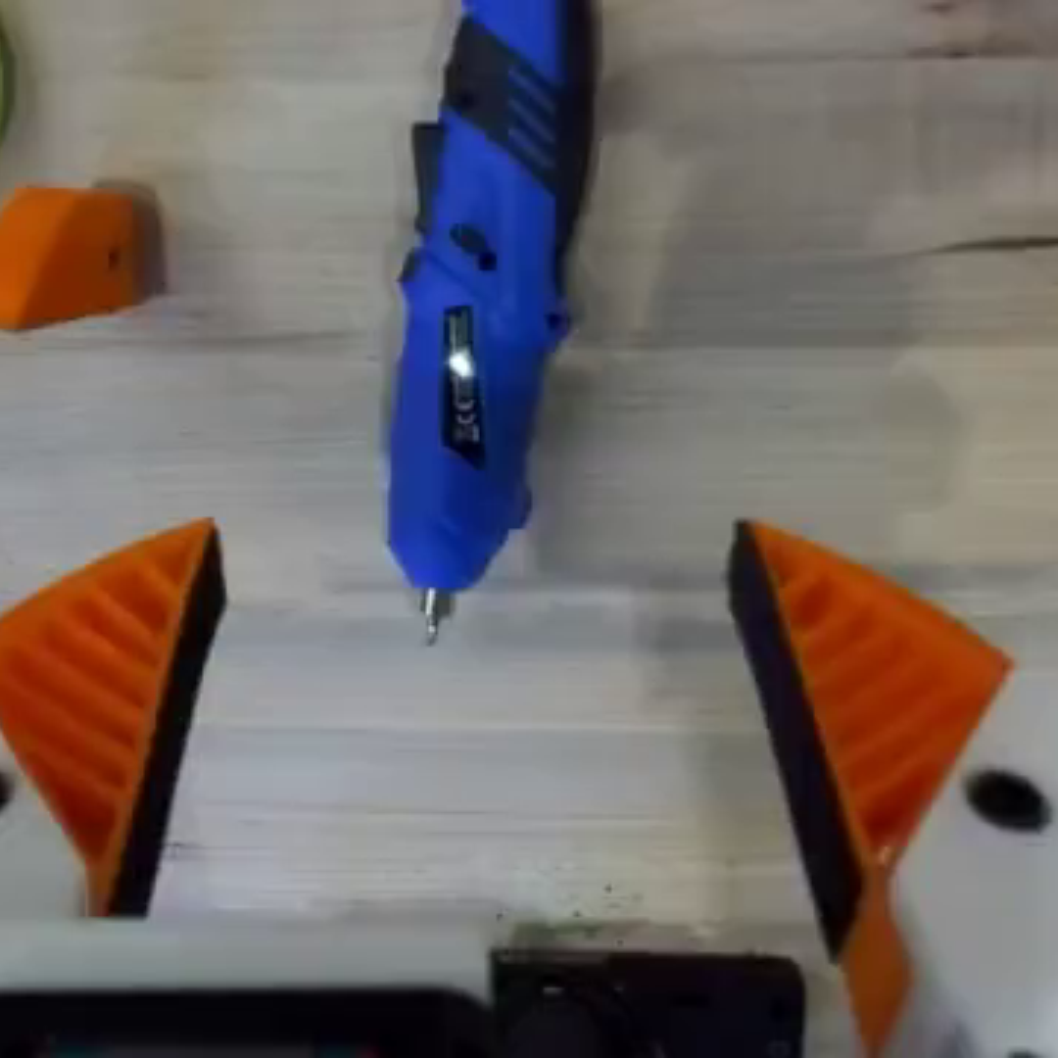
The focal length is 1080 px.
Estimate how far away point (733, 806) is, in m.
0.417
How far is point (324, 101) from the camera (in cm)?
35.7
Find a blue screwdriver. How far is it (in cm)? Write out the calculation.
Pixel: (504, 157)
Opposite edges: (407, 313), (568, 326)
Span in the image = sqrt((568 - 407)^2 + (326 - 313)^2) = 162 px
Actual span: about 5.1 cm
Distance = focal length * actual span / span in the image = 1080 * 5.1 / 162 = 34.0 cm
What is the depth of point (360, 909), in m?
0.442
